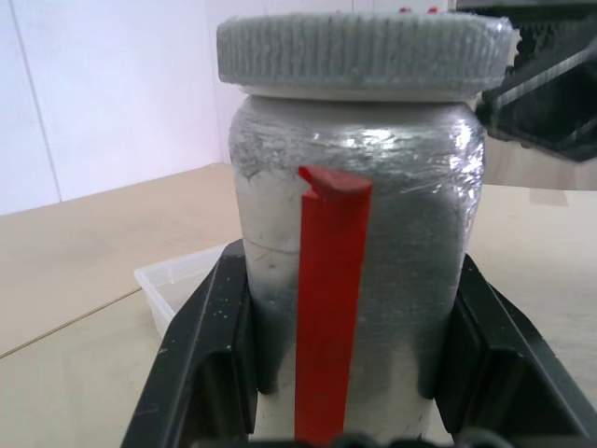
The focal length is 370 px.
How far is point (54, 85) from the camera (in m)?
0.568
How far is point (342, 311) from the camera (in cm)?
6.0
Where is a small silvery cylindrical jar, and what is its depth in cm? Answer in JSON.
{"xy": [407, 77], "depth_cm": 5.3}
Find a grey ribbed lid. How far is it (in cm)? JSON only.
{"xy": [454, 51], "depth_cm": 5.3}
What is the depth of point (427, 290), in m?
0.061
